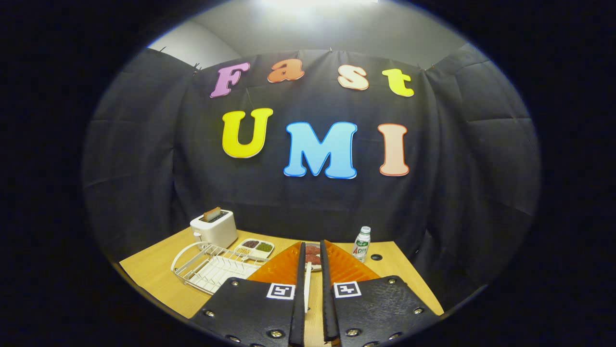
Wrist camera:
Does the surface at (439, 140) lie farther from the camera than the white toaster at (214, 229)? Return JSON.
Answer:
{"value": true}
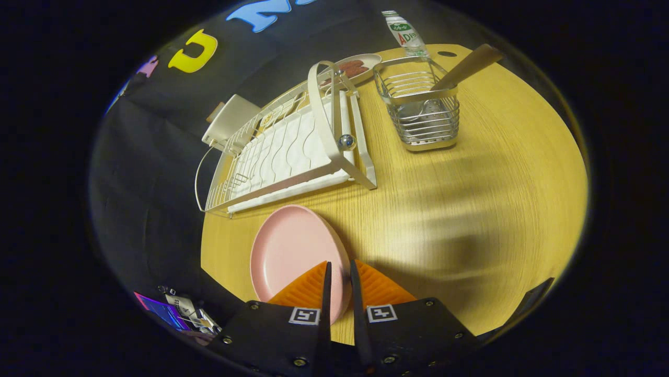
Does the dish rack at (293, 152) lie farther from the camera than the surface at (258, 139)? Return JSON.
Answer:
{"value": false}
